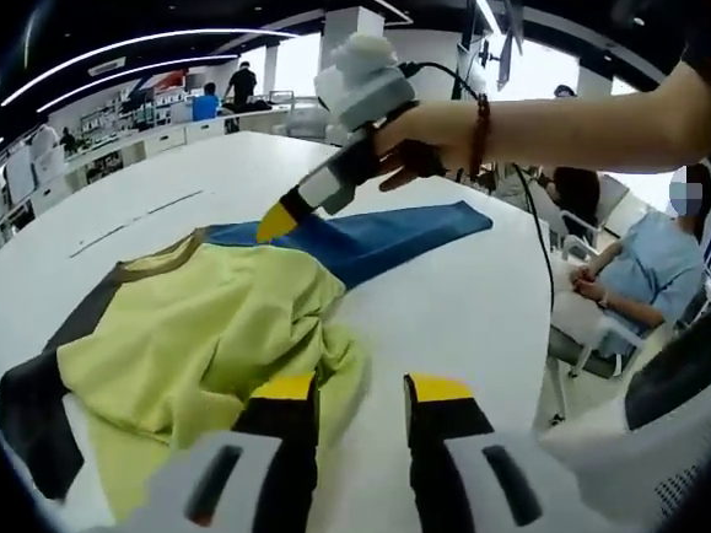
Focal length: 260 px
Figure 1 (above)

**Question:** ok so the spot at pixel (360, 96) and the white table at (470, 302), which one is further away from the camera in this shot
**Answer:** the white table at (470, 302)

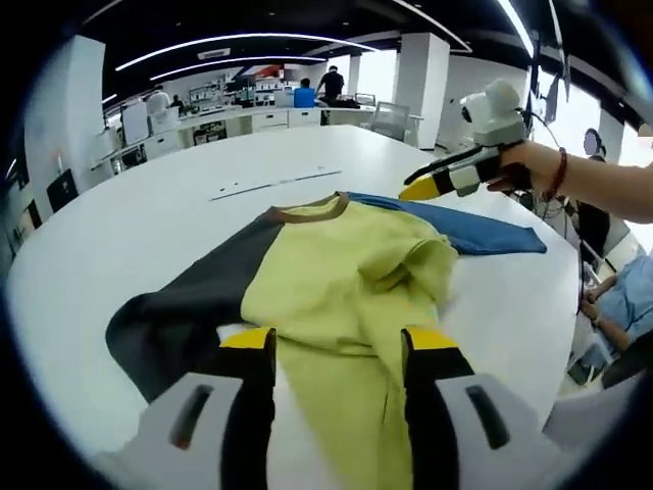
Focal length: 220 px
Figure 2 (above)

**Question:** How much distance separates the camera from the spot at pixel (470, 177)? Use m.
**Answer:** 0.201 meters

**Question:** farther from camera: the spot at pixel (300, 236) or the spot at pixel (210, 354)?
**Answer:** the spot at pixel (300, 236)

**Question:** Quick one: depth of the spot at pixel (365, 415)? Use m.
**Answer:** 0.121 meters

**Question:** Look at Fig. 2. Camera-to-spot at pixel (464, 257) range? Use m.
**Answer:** 0.276 meters

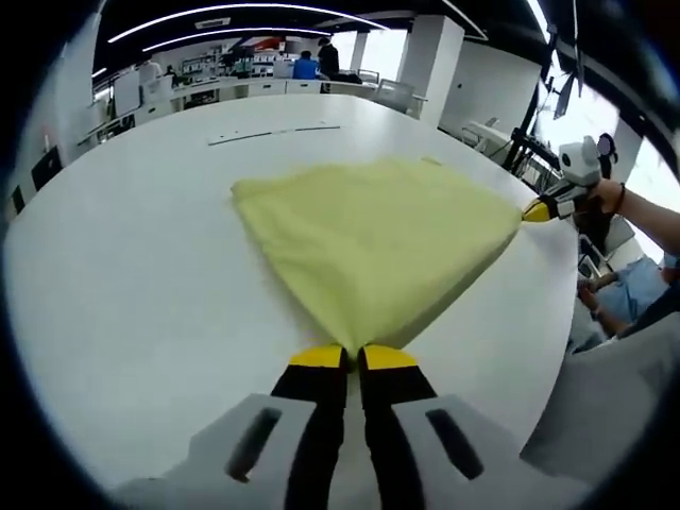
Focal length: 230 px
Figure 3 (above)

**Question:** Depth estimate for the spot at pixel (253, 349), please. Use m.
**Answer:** 0.124 meters

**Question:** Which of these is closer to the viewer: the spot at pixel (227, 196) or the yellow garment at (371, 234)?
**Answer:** the yellow garment at (371, 234)

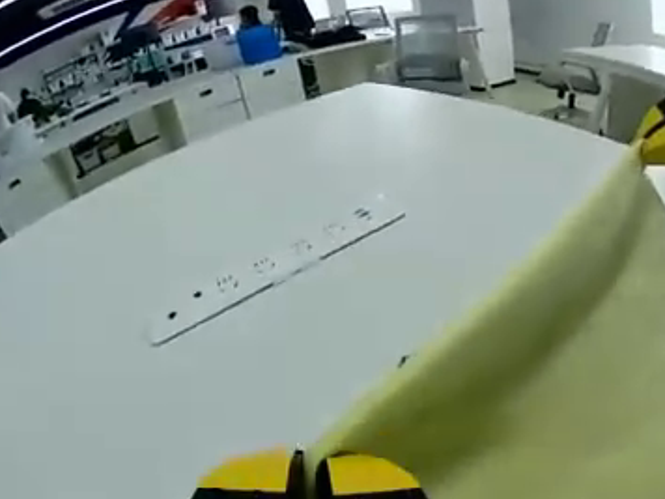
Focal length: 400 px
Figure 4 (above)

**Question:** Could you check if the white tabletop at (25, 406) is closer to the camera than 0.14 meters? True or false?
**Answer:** false

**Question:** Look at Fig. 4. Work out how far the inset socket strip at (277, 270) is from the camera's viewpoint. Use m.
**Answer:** 0.389 meters

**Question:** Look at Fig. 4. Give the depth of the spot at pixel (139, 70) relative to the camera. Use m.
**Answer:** 4.819 meters

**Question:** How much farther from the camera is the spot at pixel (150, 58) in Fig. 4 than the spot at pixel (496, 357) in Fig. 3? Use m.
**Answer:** 4.683 meters

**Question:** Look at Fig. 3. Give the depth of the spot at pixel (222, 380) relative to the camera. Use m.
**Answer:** 0.104 meters

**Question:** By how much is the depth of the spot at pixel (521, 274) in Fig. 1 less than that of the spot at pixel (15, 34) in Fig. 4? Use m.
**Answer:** 3.721 meters

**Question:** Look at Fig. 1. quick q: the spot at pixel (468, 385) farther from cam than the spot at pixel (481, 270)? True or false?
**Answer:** false

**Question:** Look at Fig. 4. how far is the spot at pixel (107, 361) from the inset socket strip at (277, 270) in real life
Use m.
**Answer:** 0.191 meters

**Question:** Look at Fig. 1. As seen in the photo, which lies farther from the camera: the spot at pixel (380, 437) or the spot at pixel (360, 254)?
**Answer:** the spot at pixel (360, 254)

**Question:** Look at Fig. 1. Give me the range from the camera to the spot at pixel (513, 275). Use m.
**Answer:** 0.284 meters

